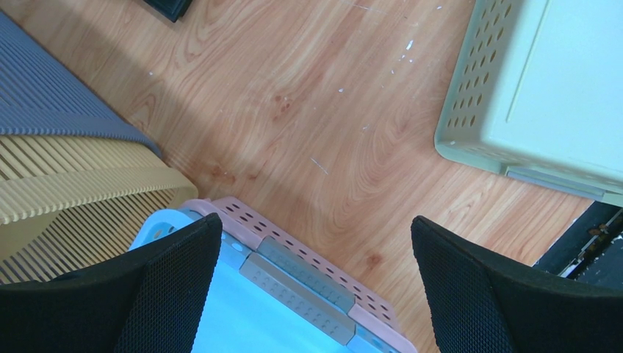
1. Between the spot at (1,167) and the spot at (317,321), which is further from where the shot was taken?
spot at (317,321)
2. Tell me the distance from the viewpoint to the spot at (553,218). Answer in cm. Just the number.
27.9
3. Say the depth of the spot at (548,213). Answer in cm. Just the number.
27.9
4. Let me check the distance from the spot at (1,167) to the spot at (308,147). Answer in cm. Just the number.
20.7
5. I'd like the distance from the camera to the spot at (421,137). Answer in cm. Just the number.
28.4
